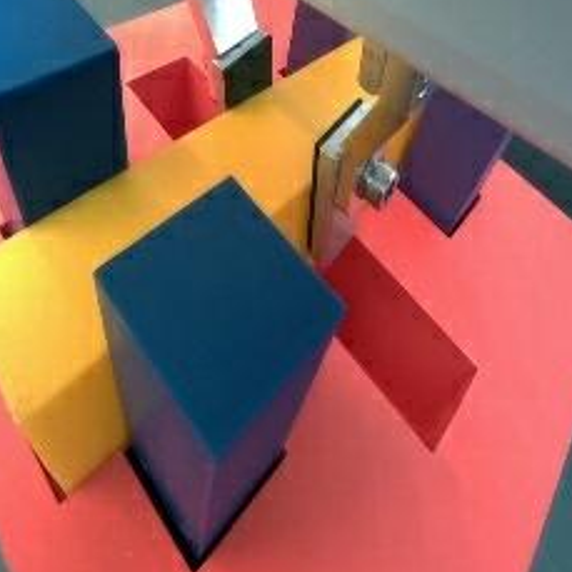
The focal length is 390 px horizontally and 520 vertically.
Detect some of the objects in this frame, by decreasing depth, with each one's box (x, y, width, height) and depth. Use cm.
- blue rectangular block: [285, 0, 70, 75], 17.4 cm
- blue rectangular block: [400, 90, 110, 145], 14.8 cm
- blue rectangular block: [95, 177, 250, 380], 6.2 cm

